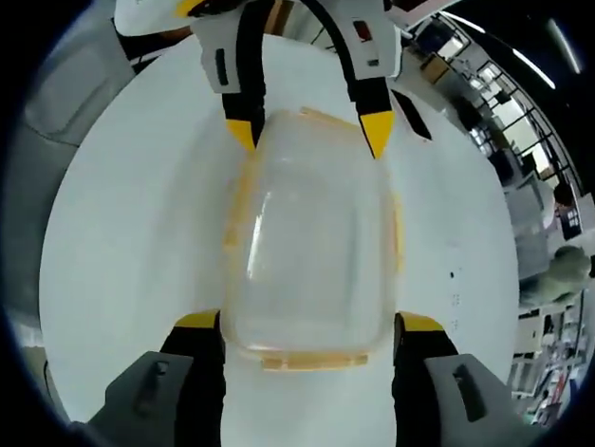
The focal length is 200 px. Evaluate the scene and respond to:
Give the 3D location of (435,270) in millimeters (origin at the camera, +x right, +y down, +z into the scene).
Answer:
(191, 66, 227)

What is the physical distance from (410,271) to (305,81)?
328mm

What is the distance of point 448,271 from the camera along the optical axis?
0.772 feet

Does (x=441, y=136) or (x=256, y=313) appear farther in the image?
(x=441, y=136)

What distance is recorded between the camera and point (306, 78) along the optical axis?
279mm

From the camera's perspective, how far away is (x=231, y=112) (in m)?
0.126

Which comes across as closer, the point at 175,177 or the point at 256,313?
the point at 256,313

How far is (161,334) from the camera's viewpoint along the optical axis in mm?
124

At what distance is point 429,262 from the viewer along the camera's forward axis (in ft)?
0.747

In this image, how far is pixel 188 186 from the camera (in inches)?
6.68

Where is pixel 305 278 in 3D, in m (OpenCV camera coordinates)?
(0.005, 0.036, 0.129)

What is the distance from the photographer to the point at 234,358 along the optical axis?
13.6cm

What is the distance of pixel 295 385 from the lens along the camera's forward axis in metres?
0.140

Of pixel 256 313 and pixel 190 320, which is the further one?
pixel 256 313

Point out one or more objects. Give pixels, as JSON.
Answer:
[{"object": "yellow latch", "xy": [314, 360]}]

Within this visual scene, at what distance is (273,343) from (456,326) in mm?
293

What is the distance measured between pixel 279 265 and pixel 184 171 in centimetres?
13.6

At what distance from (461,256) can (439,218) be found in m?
0.085
